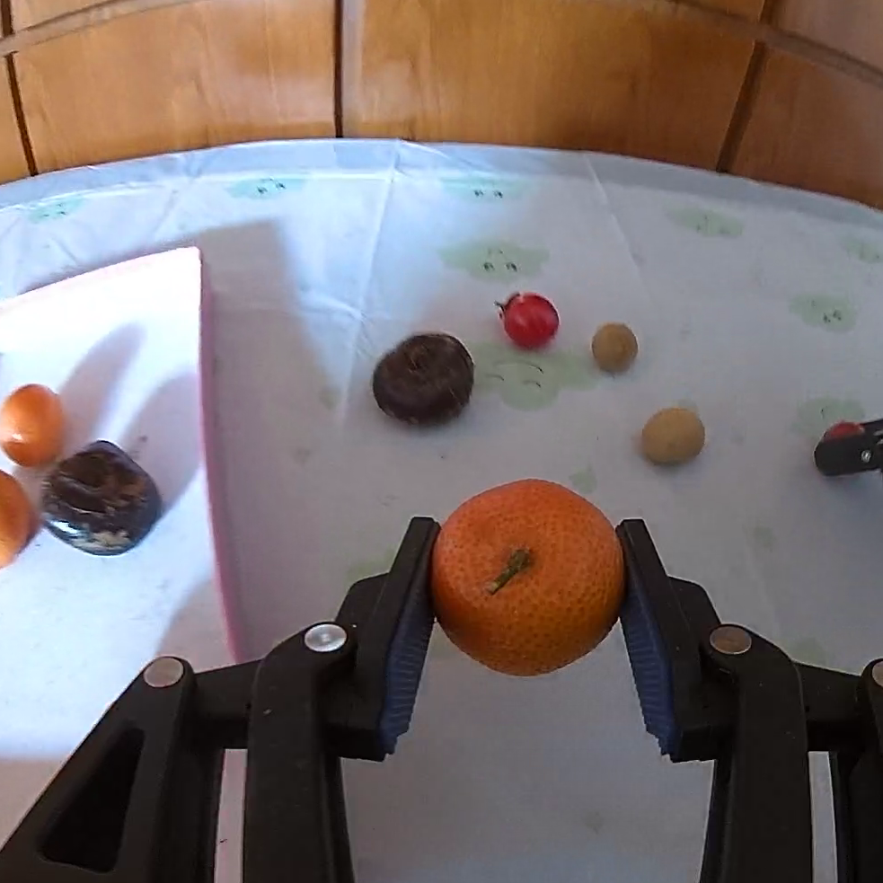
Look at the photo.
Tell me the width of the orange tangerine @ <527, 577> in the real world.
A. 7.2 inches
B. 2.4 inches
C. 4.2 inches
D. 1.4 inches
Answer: D
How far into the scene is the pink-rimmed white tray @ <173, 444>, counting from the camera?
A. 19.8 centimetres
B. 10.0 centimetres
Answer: A
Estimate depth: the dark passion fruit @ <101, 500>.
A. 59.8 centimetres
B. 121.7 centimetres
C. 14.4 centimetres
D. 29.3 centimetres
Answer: C
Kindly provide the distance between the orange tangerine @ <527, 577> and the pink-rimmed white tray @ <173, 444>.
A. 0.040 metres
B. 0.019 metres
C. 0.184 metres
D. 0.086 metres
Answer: C
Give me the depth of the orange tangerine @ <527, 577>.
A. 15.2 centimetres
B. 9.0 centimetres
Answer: B
